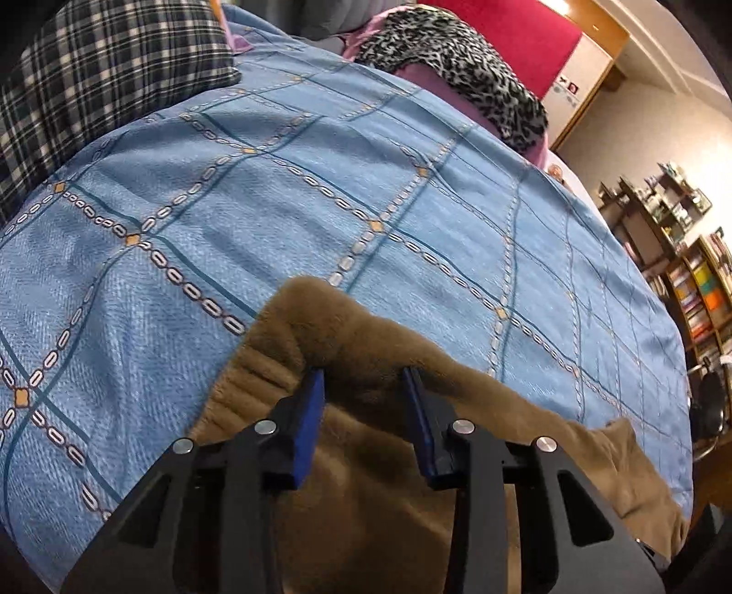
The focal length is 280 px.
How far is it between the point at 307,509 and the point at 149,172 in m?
0.245

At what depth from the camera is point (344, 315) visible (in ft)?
0.388

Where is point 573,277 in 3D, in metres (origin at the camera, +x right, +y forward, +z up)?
(0.314, 0.331, 0.036)

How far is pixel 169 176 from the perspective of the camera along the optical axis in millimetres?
164

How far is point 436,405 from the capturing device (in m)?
0.085

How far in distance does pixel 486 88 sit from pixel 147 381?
0.979m

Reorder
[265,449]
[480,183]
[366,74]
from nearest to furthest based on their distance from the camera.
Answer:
[265,449], [480,183], [366,74]

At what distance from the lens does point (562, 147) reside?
4022mm

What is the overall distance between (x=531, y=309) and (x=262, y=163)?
28.0 centimetres

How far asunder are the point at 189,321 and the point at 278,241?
78mm

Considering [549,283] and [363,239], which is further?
[549,283]

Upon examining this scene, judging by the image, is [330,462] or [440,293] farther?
[440,293]

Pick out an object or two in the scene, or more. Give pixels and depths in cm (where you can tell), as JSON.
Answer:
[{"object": "leopard-print cloth", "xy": [457, 59]}, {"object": "pants", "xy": [375, 338], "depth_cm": 11.6}]

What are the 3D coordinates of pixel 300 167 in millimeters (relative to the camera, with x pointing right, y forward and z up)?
(-51, 213, 112)

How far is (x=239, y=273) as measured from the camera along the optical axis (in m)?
0.155

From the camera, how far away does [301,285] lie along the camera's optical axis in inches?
4.81

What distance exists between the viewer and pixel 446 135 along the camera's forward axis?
37.6 cm

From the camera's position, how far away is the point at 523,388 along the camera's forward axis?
0.621ft
